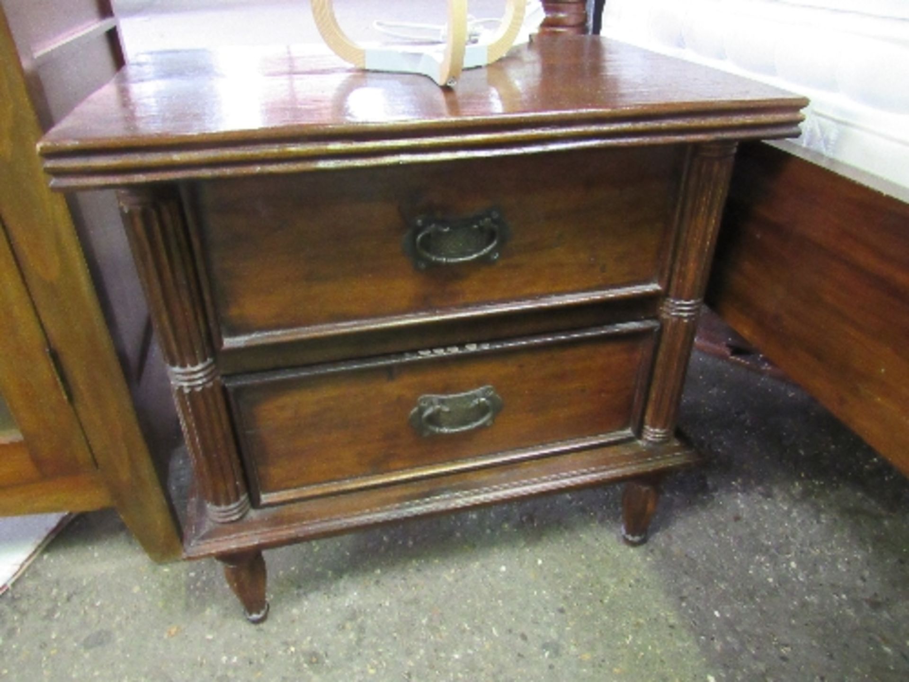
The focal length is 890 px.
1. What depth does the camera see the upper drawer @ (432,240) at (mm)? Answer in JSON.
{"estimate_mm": 823}
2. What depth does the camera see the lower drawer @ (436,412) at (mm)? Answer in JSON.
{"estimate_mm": 934}
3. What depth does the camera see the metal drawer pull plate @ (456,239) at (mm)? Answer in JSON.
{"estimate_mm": 830}
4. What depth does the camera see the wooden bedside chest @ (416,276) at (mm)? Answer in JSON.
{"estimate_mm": 841}
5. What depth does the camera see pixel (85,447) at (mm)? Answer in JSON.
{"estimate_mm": 1003}
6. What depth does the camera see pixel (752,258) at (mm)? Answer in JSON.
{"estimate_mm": 988}
